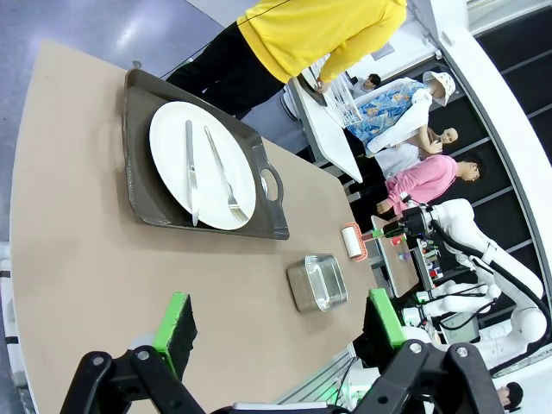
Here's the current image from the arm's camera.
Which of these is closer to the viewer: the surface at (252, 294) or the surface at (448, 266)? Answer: The surface at (252, 294), it seems.
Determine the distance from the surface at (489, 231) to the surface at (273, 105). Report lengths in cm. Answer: I get 347 cm.
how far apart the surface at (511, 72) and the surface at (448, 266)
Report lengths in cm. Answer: Estimated: 319 cm.
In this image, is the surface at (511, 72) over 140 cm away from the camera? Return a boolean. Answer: true
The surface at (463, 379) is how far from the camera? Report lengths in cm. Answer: I'd say 8 cm.
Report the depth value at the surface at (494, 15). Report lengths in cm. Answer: It's roughly 346 cm from the lens.
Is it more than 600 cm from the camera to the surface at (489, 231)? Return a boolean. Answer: false
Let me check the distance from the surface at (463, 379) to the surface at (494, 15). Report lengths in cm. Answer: About 589 cm, straight-line.
